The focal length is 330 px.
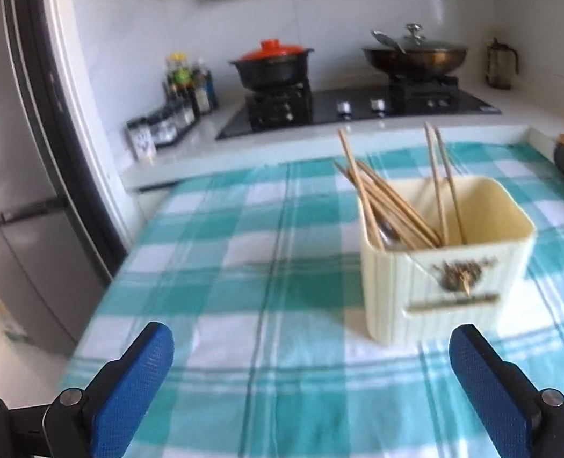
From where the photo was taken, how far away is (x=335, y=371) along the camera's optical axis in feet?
1.002

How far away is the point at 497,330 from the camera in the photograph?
11.41 inches

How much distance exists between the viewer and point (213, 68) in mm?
1146

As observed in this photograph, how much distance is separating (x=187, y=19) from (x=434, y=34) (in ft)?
3.043

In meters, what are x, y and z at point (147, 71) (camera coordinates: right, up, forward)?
(-0.441, 0.504, 0.926)

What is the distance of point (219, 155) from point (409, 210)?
51.0 cm

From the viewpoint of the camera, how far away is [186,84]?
1.053 metres

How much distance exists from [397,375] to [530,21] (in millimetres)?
1140

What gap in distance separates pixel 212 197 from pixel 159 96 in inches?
22.94

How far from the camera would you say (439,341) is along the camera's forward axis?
0.993ft

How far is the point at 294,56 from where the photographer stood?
82.7 centimetres

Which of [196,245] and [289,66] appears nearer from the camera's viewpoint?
[196,245]

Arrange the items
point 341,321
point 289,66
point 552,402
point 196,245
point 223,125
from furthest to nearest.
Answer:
point 223,125 → point 289,66 → point 196,245 → point 341,321 → point 552,402

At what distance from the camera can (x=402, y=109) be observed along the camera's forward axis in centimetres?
77.6

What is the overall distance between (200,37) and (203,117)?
0.333m

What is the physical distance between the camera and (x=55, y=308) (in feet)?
3.458

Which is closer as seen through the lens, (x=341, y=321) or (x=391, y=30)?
(x=341, y=321)

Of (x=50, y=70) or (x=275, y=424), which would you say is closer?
(x=275, y=424)

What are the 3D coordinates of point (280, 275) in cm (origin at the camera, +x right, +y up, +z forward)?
(-0.2, -6.1, 44.0)

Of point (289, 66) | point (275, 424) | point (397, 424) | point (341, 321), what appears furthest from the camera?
point (289, 66)

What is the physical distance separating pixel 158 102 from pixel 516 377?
115.3cm

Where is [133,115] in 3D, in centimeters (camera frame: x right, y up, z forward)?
(-43.2, 32.5, 84.9)

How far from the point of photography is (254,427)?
26.8 cm
